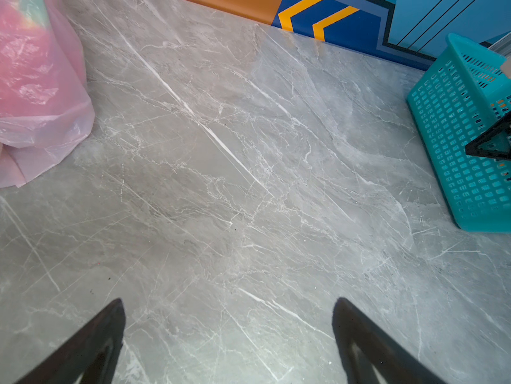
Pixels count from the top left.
- Operator check: the plastic bag seen at (13, 109) left or right of TCP?
- The side of the gripper that the plastic bag seen at (13, 109) is on is the left.
- Is the gripper going to be short of the plastic bag seen at (13, 109) even after moving 3 inches in the direction it points? Answer yes or no.
- yes
- To aim the TCP right at the plastic bag seen at (13, 109), is that up or down in the image?
- In the camera picture, the jaws need to travel toward the plastic bag seen at (13, 109) by going up.
